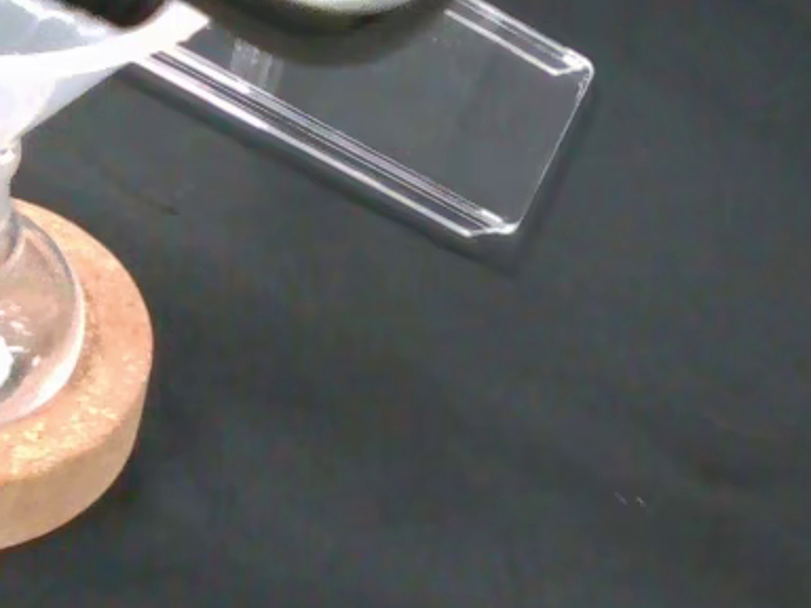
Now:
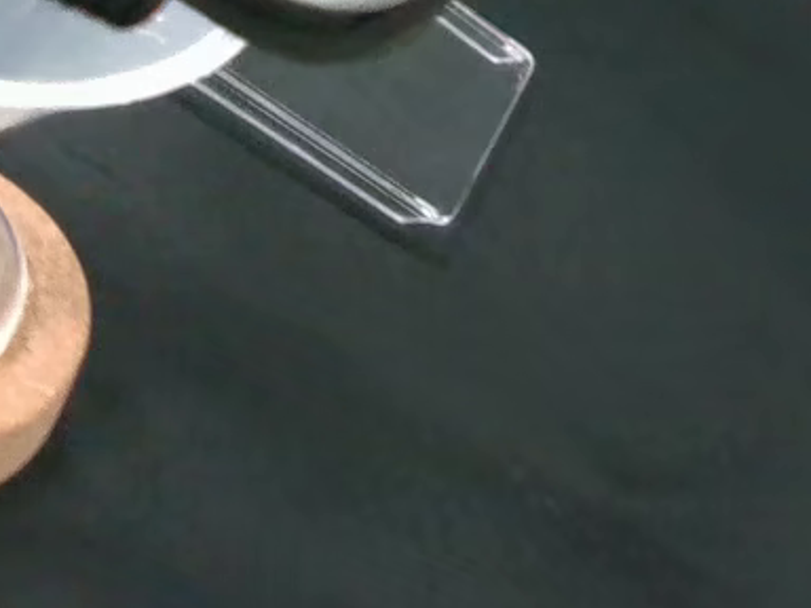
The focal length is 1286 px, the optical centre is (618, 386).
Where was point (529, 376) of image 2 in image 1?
[606, 377]
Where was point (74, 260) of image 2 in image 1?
[135, 291]
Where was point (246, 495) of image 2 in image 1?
[323, 511]
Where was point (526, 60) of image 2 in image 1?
[586, 68]
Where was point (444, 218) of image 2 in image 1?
[509, 227]
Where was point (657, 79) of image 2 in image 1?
[722, 74]
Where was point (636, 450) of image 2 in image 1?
[725, 443]
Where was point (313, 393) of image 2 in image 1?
[386, 408]
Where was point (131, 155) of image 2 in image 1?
[195, 193]
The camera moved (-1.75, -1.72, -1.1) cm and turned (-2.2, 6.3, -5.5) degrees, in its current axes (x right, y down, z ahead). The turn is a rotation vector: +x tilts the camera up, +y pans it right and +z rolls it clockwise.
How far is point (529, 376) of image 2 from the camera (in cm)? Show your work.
Same point in image 1: (606, 377)
Lens distortion: small
With the camera's turn undone = (606, 377) rotated by (2.2, -6.3, 5.5) degrees = (467, 319)
Shift in x = 467 - 529 = -62 px
Pixels from centre = 467 - 618 = -151 px
Depth = (focal length * move right - pixels from centre * move ahead) / shift = (1286 * (-1.75) - (-151) * (-1.1)) / (-62) = (-2250.5 - 166.1) / (-62) = -2416.6 / (-62) = 39.0 cm
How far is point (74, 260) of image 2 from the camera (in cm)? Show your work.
Same point in image 1: (135, 291)
Lens distortion: small
With the camera's turn undone = (135, 291) rotated by (2.2, -6.3, 5.5) degrees = (-22, 180)
Shift in x = -22 - 74 = -96 px
Pixels from centre = -22 - 618 = -640 px
Depth = (focal length * move right - pixels from centre * move ahead) / shift = (1286 * (-1.75) - (-640) * (-1.1)) / (-96) = (-2250.5 - 704) / (-96) = -2954.5 / (-96) = 30.8 cm
